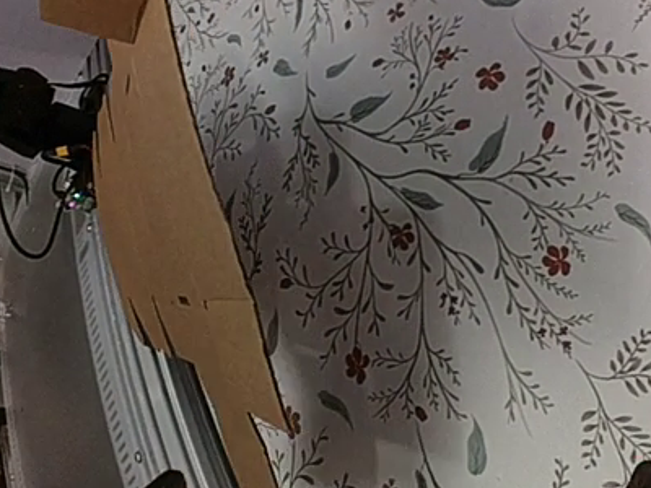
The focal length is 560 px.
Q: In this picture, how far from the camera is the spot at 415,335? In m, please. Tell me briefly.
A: I'd say 0.274 m.
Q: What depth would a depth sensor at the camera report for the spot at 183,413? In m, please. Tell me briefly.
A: It's about 0.408 m away.
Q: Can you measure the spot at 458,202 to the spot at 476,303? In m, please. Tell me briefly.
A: approx 0.052 m
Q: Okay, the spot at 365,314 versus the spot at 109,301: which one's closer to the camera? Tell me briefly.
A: The spot at 365,314.
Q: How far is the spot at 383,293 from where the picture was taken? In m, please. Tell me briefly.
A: Somewhere near 0.293 m.
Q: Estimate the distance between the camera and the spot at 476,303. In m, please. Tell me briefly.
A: 0.254 m or so.
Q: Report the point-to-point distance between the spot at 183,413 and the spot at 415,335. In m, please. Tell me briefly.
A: Around 0.223 m.
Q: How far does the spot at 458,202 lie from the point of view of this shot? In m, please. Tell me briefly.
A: The depth is 0.270 m.
